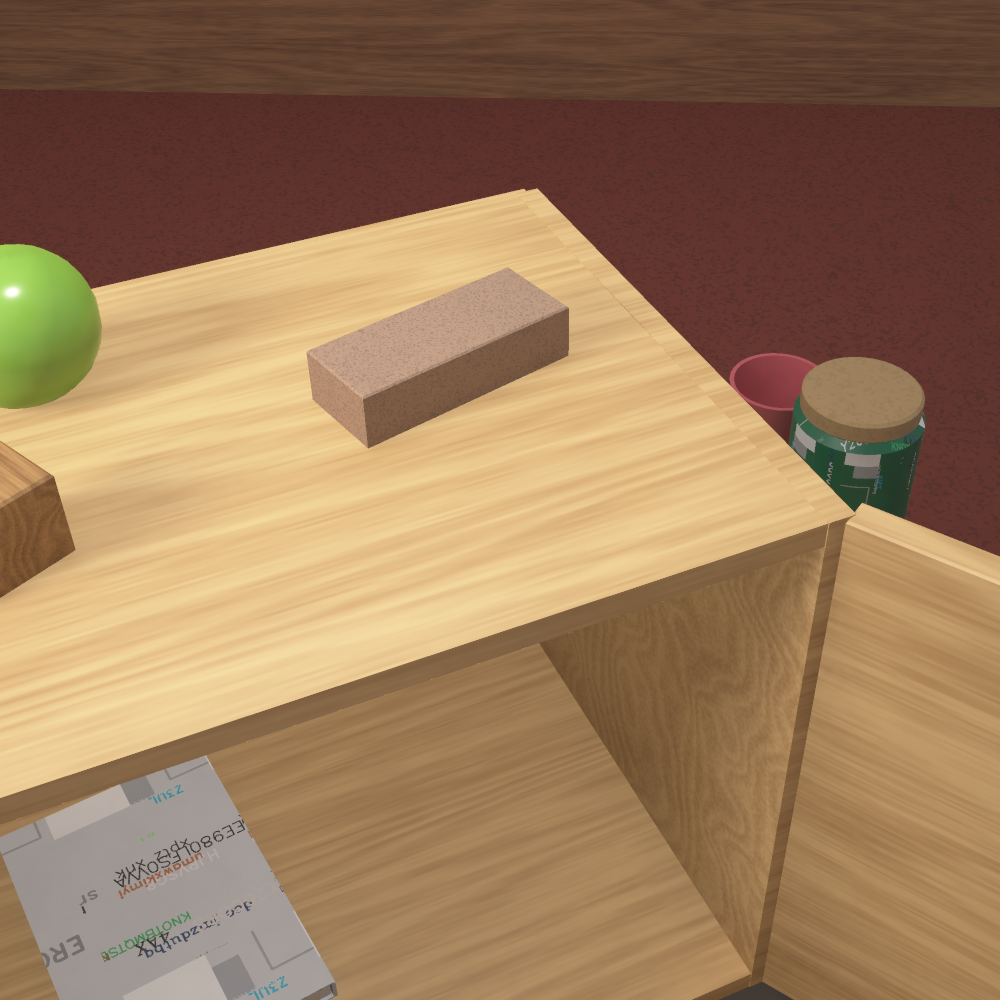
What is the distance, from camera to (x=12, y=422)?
1.875ft

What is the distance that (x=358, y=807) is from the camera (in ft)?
2.604

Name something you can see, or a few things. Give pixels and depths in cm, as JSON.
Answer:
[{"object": "book", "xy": [161, 897], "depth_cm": 73.6}]

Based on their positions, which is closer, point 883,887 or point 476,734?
point 883,887

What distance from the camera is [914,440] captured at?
0.878m

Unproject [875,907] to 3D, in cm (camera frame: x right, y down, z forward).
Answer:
(16.8, 18.2, 62.7)

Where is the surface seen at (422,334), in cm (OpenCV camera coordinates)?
(-3.1, -6.7, 56.8)

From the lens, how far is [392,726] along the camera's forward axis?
83.9 cm

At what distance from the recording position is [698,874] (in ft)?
2.426

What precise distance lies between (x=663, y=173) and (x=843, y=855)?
2563 mm

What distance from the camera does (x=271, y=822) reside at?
787 millimetres

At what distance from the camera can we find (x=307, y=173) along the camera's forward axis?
3063 millimetres

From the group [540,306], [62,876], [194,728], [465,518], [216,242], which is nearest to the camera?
[194,728]

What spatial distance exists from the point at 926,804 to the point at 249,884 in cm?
35.9

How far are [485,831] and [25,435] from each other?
0.351 m

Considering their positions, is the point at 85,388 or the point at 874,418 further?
the point at 874,418

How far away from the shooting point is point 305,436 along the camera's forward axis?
56.0cm

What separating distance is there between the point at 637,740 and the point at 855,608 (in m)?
0.258
